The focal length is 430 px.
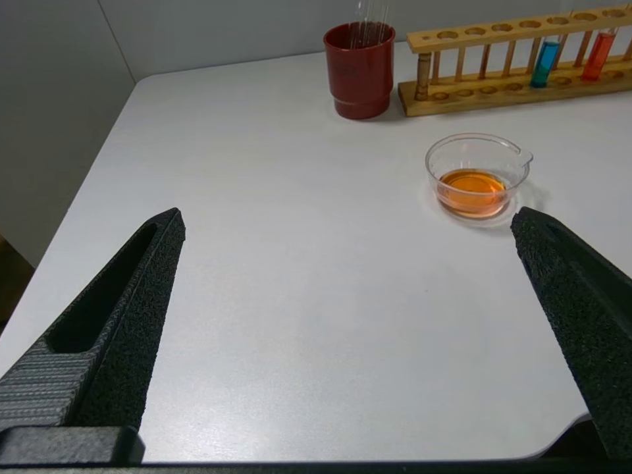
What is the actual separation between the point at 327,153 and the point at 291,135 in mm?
60

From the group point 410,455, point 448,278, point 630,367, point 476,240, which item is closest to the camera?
point 630,367

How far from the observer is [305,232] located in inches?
15.49

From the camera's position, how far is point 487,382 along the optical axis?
0.278 metres

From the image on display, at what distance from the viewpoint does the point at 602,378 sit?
84mm

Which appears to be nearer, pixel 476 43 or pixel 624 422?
pixel 624 422

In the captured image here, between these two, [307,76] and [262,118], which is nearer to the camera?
[262,118]

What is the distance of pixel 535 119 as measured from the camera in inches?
18.26

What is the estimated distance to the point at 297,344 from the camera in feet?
1.035

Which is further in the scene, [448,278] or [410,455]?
[448,278]

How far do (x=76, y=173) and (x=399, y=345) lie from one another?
0.807 metres

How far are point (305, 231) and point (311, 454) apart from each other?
0.633 feet

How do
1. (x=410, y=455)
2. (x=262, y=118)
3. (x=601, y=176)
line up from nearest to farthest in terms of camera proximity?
(x=410, y=455) < (x=601, y=176) < (x=262, y=118)

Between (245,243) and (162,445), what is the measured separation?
0.179m

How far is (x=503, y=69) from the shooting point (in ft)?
1.654

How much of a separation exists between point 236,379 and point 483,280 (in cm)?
20.2

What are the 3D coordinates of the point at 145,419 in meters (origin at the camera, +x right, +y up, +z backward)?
(-0.117, -0.125, -0.290)

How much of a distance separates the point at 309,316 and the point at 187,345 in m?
0.096

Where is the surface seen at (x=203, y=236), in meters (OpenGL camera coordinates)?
(-0.108, 0.001, -0.409)

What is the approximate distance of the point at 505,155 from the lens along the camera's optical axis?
0.421 metres

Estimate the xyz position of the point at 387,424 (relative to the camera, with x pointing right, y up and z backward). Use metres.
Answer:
(0.045, -0.118, -0.268)

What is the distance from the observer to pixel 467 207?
37.3cm

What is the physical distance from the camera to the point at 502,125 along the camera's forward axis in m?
0.464
